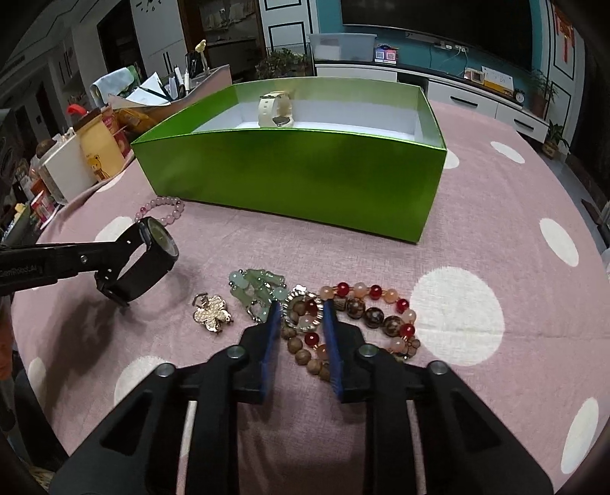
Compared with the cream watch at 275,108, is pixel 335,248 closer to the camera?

Yes

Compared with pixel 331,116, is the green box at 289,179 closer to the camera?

Yes

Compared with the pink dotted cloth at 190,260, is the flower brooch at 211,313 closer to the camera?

Yes

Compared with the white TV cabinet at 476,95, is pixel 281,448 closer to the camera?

Yes

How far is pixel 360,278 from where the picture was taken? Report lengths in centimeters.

14.3

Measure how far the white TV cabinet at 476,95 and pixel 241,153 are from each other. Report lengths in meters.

1.936

